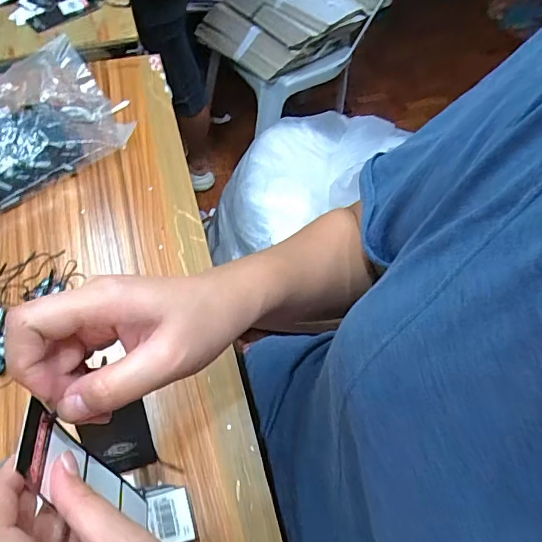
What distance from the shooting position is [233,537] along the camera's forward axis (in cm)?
34.3

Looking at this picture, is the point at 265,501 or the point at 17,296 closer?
the point at 265,501

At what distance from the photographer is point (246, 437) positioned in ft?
1.248

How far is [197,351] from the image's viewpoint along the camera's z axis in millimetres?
208

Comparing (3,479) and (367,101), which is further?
(367,101)

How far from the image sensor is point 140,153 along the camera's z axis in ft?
1.738

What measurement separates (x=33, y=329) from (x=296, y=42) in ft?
4.329

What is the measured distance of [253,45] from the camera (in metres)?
1.317

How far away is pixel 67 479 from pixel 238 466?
0.205 m

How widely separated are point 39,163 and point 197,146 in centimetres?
132.0

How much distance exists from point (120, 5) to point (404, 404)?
0.718 meters

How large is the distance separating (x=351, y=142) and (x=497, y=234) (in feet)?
3.109

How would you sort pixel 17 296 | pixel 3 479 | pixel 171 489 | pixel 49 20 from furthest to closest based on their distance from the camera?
pixel 49 20
pixel 17 296
pixel 171 489
pixel 3 479

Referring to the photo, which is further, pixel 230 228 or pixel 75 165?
pixel 230 228

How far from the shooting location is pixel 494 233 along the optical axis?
0.226m

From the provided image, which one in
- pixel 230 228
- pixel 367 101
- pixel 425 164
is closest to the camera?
pixel 425 164

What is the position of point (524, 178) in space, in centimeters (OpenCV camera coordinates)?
(10.6, -4.1, 21.8)

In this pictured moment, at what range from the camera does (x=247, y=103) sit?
5.784ft

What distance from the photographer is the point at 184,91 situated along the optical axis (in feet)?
4.130

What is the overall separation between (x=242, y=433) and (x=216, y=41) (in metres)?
1.341

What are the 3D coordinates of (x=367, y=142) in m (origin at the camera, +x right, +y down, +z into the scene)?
(0.217, -0.308, 1.128)

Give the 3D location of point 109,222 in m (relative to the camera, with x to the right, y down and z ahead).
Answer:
(-0.180, -0.053, 0.468)

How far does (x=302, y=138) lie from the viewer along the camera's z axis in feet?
3.641
